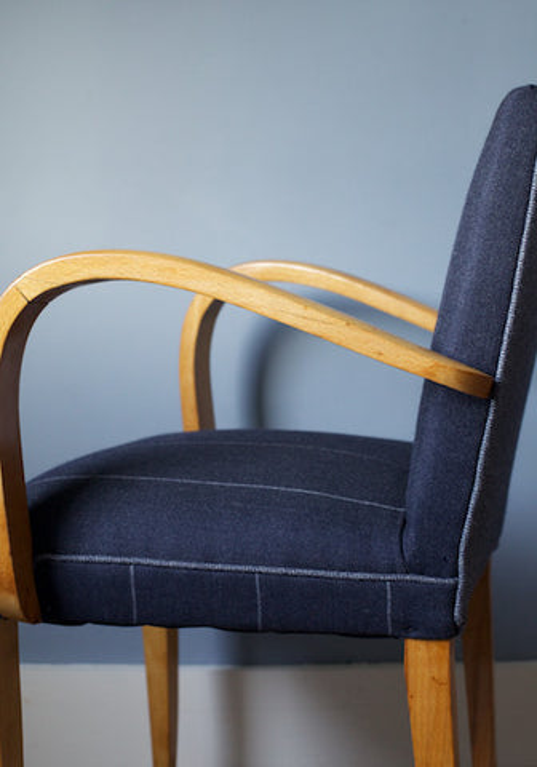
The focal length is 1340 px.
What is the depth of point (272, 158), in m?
2.100
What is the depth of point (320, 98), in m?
2.080
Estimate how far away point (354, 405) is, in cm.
215.8
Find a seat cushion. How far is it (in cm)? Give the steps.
Pixel: (234, 536)
Endpoints: (32, 526), (451, 580)
Size in pixels = √((451 - 32)² + (580 - 526)²) = 422 px
Actual size ≈ 47.0 cm
Distance from the camera = focal length × actual size / size in pixels = 1340 × 47.0 / 422 = 149.2 cm
